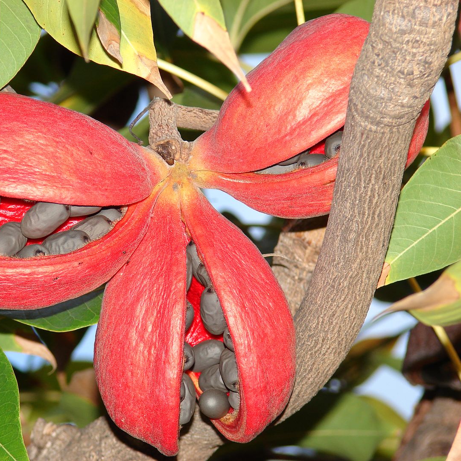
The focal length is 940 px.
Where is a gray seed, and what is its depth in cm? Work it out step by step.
Location: (43, 219)
Opposite edges: (21, 230), (69, 206)
Size in the image = sqrt((69 - 21)**2 + (230 - 206)**2) = 54 px
Actual size ~ 2.0 cm
Distance = focal length * actual size / size in the image = 940 * 2.0 / 54 = 34.8 cm
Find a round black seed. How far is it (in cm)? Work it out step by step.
Location: (212, 311)
Opposite edges: (206, 287), (217, 334)
Size in the image = sqrt((217 - 206)**2 + (334 - 287)**2) = 48 px
Actual size ~ 1.9 cm
Distance = focal length * actual size / size in the image = 940 * 1.9 / 48 = 37.2 cm
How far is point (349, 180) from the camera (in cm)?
31.8
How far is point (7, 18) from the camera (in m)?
0.376
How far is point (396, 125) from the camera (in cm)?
30.1
